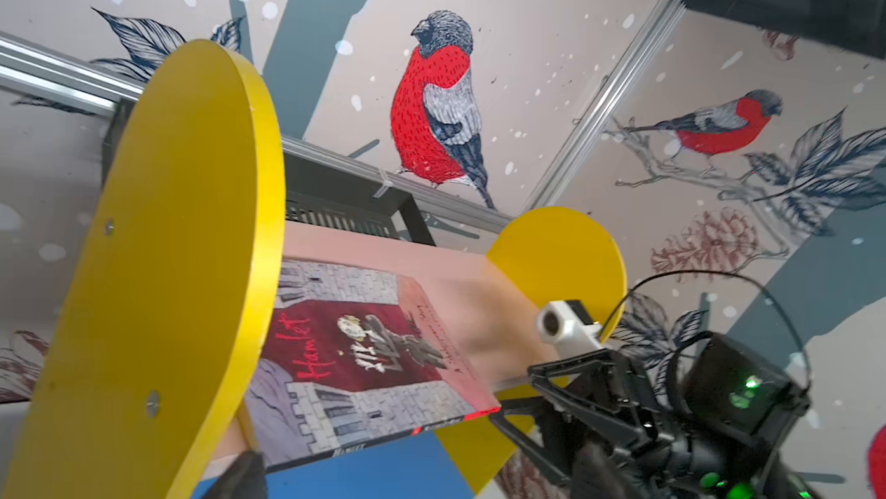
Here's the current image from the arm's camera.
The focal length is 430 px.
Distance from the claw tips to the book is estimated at 7.1 inches.
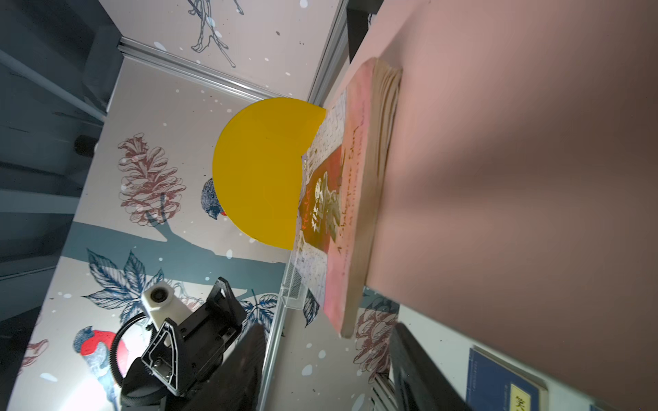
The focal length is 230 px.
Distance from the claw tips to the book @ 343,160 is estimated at 3.5 inches.
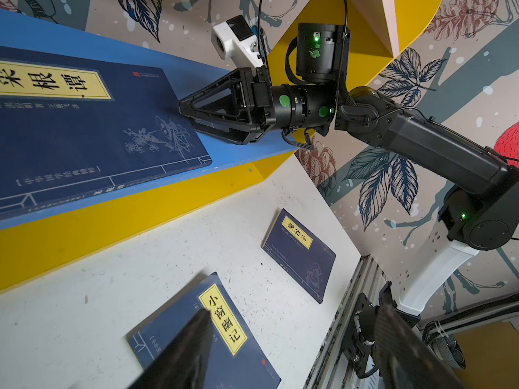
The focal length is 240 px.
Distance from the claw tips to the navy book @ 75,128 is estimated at 9.1 inches.
